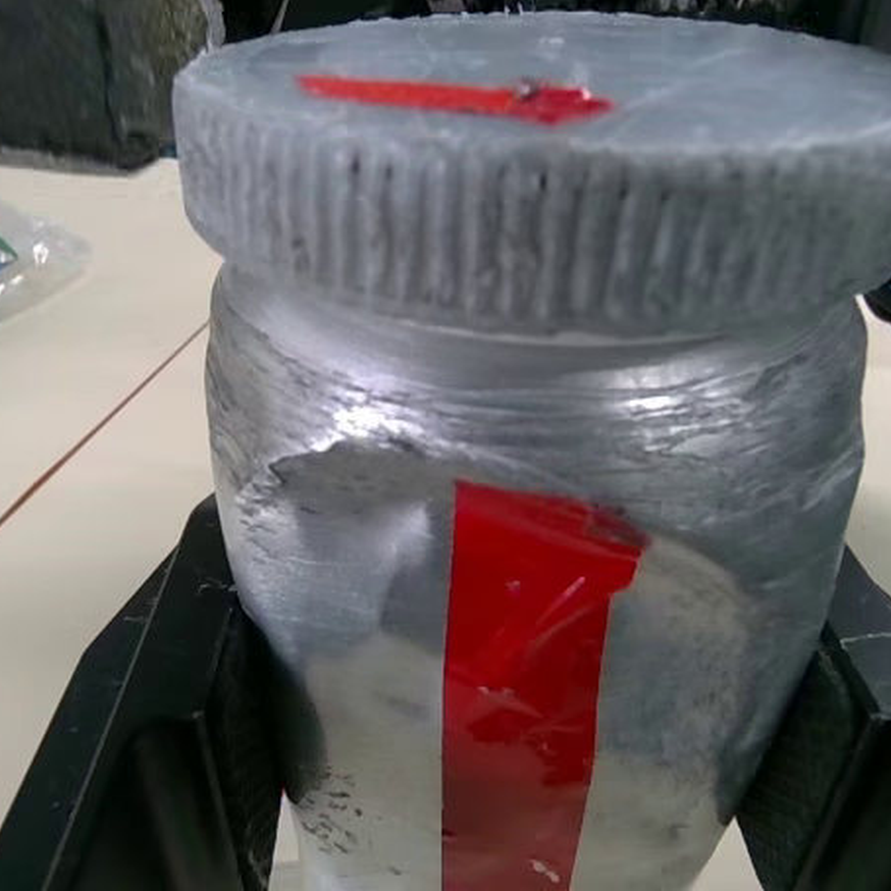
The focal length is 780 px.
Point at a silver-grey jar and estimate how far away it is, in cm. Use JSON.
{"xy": [538, 369], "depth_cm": 5.0}
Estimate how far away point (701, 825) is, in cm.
6.7
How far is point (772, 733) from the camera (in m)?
0.064
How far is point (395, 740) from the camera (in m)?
0.061
